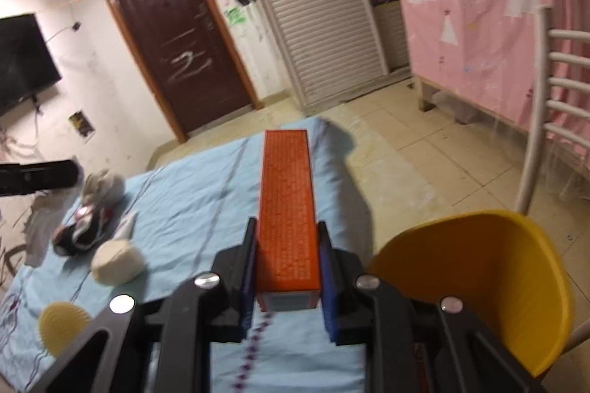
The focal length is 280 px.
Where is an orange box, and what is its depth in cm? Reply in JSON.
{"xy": [287, 263], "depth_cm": 9.7}
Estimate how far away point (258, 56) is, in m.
2.438
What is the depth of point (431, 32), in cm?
119.4
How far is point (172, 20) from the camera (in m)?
2.149
